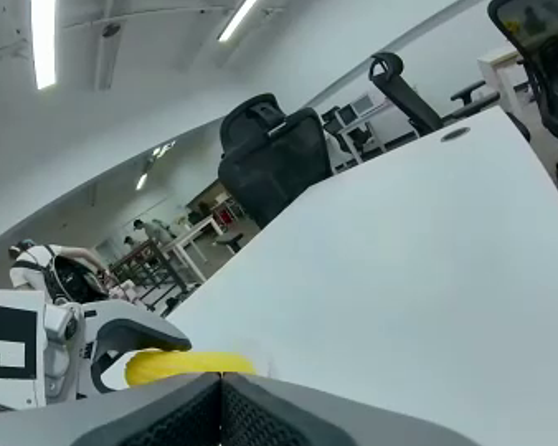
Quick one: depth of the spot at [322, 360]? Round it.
0.2 m.

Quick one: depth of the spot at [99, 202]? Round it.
4.3 m.

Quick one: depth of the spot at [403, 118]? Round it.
4.0 m.

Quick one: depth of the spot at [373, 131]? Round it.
4.1 m.

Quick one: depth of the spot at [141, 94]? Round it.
3.5 m.

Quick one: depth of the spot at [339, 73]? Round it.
4.1 m.

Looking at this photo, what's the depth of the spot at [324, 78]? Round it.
4.3 m.

